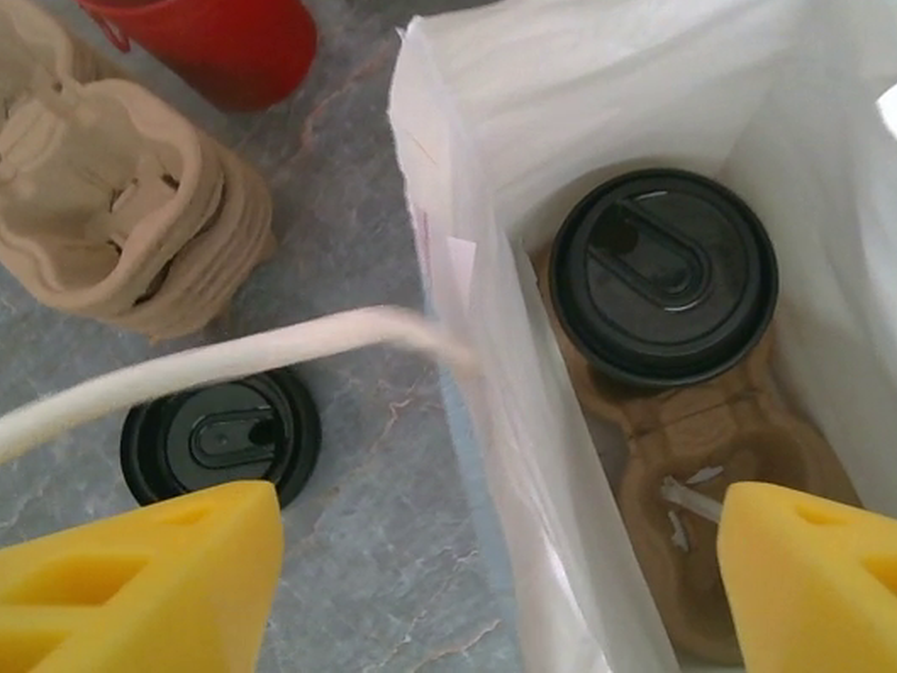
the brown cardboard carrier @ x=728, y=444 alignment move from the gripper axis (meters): right: 0.11, then down: 0.15
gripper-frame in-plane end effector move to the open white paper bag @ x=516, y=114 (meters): right: 0.00, then up: 0.03
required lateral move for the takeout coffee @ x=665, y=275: right
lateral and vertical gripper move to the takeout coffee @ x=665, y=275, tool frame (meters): right: 0.06, then down: 0.04
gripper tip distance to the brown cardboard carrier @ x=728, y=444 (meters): 0.26
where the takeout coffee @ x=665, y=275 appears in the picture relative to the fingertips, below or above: above
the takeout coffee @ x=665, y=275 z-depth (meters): 0.26
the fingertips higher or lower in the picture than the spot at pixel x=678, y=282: lower
